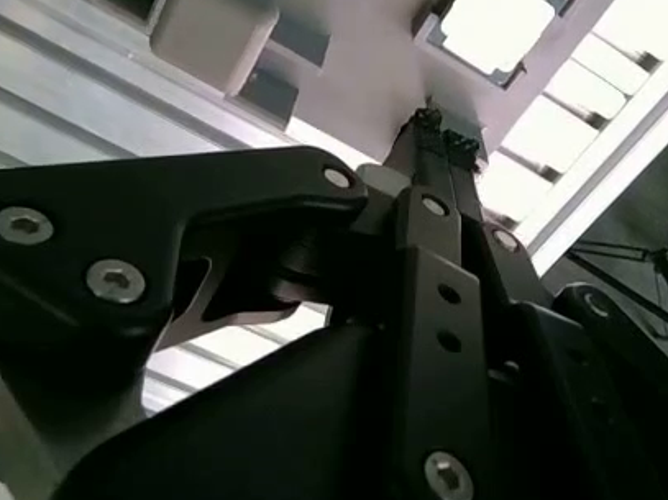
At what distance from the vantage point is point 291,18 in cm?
31.6

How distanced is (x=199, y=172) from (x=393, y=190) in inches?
1.84

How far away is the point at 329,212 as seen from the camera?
0.108m

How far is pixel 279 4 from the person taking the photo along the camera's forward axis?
31.3cm

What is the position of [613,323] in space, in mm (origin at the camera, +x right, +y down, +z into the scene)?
(50, 13, 115)

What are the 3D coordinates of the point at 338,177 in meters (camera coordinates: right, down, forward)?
(0.001, -0.013, 0.114)

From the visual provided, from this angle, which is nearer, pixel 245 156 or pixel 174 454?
pixel 174 454

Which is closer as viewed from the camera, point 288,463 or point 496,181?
point 288,463

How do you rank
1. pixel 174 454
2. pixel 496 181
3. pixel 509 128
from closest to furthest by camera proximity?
1. pixel 174 454
2. pixel 509 128
3. pixel 496 181

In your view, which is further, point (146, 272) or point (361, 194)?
point (361, 194)

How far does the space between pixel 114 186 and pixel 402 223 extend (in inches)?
1.90

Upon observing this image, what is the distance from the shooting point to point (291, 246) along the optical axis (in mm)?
111

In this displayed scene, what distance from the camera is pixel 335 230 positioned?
0.112 metres

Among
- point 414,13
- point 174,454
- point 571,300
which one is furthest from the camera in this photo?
point 414,13

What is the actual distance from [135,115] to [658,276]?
123.3cm

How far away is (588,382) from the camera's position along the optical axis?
8.7 centimetres

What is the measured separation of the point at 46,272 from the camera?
72mm

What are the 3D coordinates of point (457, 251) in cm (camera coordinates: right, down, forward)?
(2.1, 0.0, 11.2)

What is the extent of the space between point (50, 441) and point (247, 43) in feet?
0.462

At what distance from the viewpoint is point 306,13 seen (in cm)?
31.5

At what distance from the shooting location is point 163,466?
0.204 feet

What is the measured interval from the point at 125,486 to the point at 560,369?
57mm

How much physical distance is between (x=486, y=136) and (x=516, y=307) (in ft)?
0.851
